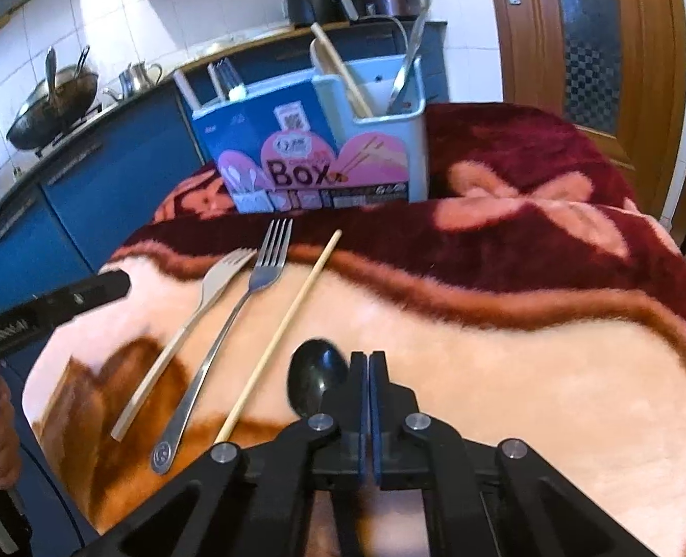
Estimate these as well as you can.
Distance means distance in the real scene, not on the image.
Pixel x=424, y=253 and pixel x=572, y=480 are 14.7 centimetres apart.
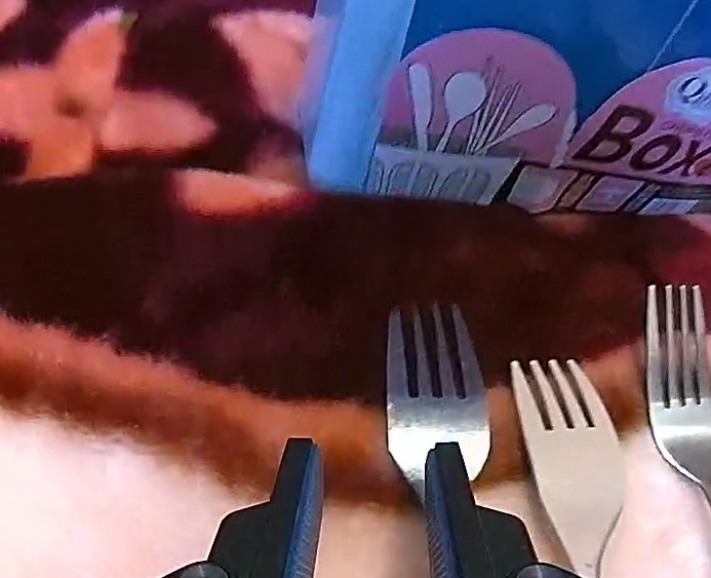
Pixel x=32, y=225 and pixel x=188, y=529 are 9.8 centimetres apart.
